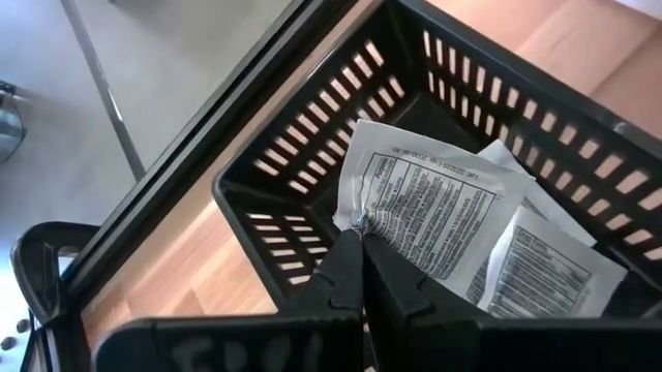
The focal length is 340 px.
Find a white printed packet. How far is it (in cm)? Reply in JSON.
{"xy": [428, 196], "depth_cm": 10.3}
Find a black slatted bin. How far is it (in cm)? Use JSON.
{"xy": [415, 73], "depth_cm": 15.3}
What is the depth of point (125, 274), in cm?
23.8
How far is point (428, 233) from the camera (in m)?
0.105
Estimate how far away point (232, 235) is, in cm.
20.3
